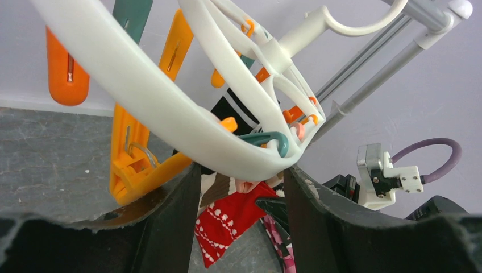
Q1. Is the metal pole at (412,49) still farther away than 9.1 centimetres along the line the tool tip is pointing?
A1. yes

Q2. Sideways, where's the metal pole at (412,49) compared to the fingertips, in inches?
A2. right: 9.3 inches

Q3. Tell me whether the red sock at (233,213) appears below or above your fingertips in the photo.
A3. below

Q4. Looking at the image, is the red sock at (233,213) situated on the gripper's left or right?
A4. left

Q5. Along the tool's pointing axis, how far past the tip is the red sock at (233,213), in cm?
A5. 6.7 centimetres

